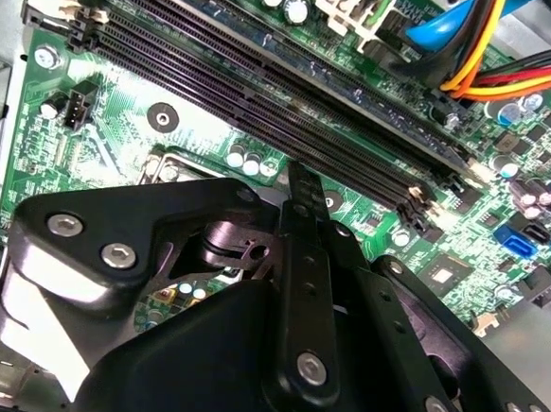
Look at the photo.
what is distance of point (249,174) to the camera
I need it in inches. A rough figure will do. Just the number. 6
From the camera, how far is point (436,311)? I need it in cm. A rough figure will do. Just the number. 11
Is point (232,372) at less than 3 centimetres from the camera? no
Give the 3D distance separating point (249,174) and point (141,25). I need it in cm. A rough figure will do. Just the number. 6
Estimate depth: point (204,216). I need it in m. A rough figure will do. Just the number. 0.10
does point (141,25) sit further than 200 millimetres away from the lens no
